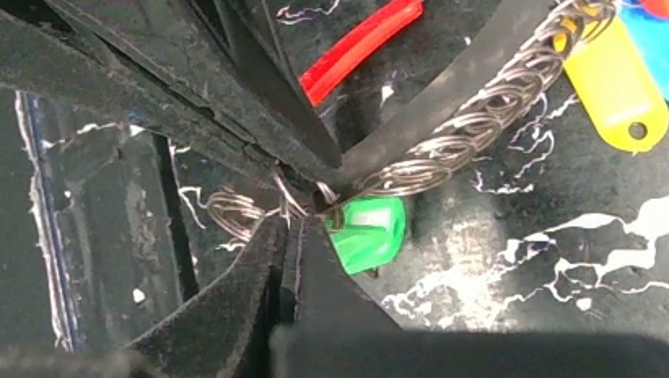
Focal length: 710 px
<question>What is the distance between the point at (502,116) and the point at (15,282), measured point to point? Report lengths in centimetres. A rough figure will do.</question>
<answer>25 cm.</answer>
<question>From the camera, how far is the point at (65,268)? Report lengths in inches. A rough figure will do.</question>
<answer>13 in.</answer>
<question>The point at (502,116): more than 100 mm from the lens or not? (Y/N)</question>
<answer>Y.</answer>
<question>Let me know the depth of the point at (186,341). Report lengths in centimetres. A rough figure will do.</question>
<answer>8 cm.</answer>
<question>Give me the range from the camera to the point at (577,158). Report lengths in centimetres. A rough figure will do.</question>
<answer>23 cm.</answer>
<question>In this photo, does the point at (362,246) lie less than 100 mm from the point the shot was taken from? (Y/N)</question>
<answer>N.</answer>
